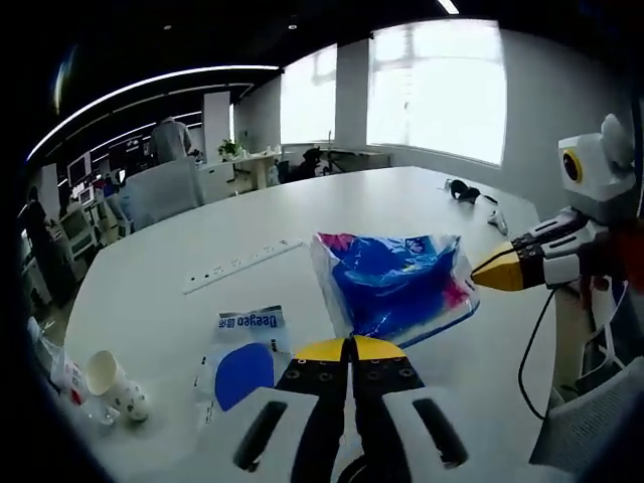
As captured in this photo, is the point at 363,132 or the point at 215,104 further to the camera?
the point at 215,104

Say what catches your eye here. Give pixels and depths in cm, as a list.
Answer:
- white worktop (401,201): 79.4 cm
- power strip (242,267): 40.6 cm
- wipes pack (244,352): 22.4 cm
- blue bag (394,285): 14.4 cm

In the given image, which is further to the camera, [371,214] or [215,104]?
[215,104]

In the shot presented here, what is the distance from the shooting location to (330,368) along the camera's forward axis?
7.8cm

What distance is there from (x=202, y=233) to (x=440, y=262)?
0.630m

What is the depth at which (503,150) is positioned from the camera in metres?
1.422

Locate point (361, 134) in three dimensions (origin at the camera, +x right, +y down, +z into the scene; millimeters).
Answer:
(262, -1512, 2544)

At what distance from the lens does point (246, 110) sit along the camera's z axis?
14.829 feet

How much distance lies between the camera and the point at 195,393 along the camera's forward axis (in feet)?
0.521

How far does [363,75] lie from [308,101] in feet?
4.199

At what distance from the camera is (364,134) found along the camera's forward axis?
251.9 cm

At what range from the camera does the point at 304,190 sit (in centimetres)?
91.1

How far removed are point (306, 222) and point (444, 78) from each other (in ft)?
7.573

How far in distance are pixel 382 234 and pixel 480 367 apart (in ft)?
1.285

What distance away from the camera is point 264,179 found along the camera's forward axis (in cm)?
343.7

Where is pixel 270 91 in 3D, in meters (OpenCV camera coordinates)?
(-1.609, -3.510, 3.614)

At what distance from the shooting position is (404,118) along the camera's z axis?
6.873ft

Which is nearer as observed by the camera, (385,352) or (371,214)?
(385,352)
